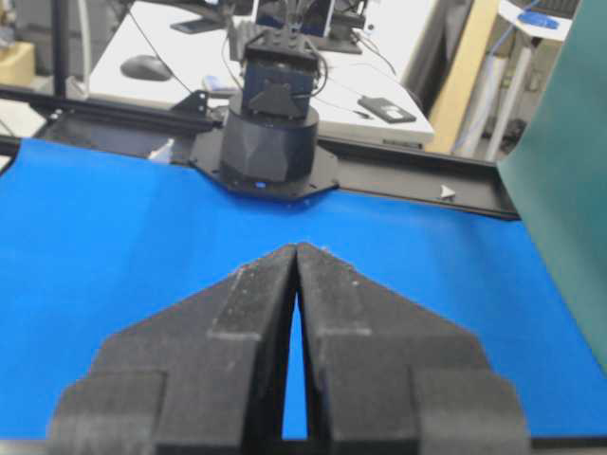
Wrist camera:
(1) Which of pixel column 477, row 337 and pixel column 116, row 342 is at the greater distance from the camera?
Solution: Pixel column 477, row 337.
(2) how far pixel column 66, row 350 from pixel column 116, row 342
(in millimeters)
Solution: 449 millimeters.
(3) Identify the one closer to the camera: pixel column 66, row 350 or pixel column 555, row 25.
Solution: Pixel column 66, row 350.
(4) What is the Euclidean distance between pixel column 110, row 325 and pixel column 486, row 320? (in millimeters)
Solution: 372 millimeters.
